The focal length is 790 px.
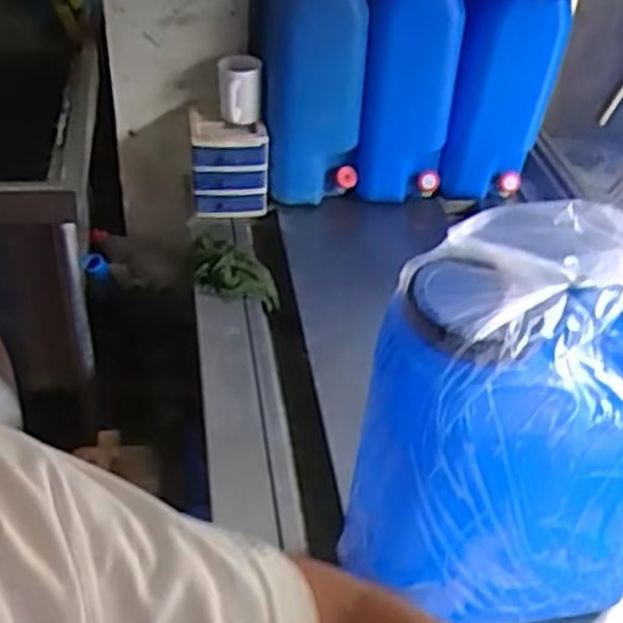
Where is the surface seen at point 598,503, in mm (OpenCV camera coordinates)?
(266, 177, 715)

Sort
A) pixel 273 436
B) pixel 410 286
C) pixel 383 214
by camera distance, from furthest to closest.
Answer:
1. pixel 383 214
2. pixel 273 436
3. pixel 410 286

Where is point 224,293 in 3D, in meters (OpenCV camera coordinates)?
(-0.150, -0.029, 1.373)

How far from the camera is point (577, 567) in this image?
2.549ft

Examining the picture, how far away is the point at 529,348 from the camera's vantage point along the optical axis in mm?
622

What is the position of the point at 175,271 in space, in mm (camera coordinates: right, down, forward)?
(-282, -81, 1657)

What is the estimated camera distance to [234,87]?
1.462 meters

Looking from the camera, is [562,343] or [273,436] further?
[273,436]

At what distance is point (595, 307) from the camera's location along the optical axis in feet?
2.147

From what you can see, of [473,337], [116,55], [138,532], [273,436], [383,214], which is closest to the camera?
[138,532]

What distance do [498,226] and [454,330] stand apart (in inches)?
6.44

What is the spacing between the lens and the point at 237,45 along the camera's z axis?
1.586 metres

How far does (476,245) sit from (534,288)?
8.2 centimetres

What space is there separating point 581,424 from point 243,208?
3.348 feet

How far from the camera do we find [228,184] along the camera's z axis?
1523 mm

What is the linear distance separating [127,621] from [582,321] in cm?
48.9

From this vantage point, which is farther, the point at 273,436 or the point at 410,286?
the point at 273,436

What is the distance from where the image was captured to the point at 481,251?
0.704 meters

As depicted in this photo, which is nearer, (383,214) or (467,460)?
(467,460)

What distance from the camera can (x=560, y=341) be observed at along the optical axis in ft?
2.067

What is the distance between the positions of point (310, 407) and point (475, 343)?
795 mm

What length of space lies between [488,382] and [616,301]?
13.9 cm

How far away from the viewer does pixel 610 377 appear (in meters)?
0.653
